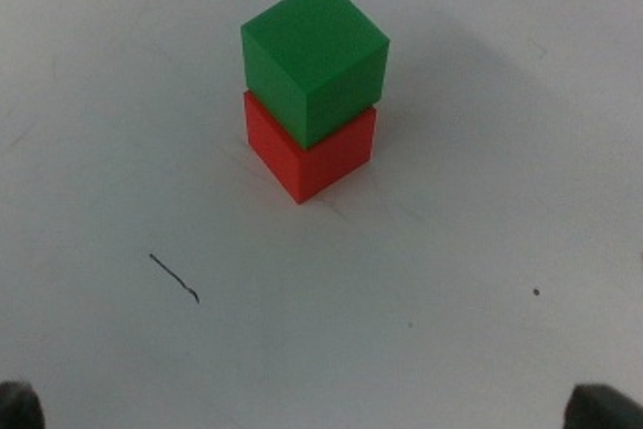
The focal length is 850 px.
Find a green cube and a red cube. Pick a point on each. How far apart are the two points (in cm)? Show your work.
Green cube: pixel (314, 46), depth ~ 38.4 cm
Red cube: pixel (305, 168), depth ~ 43.3 cm
Gap in the image plane ~ 5.2 cm
Depth gap = 43.3 - 38.4 = 4.9 cm
Total distance = sqrt(gap in the image plane**2 + depth gap**2) = sqrt(5.2**2 + 4.9**2) = 7.1 cm
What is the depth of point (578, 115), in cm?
48.4
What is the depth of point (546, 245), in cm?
44.9
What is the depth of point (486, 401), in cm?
41.3
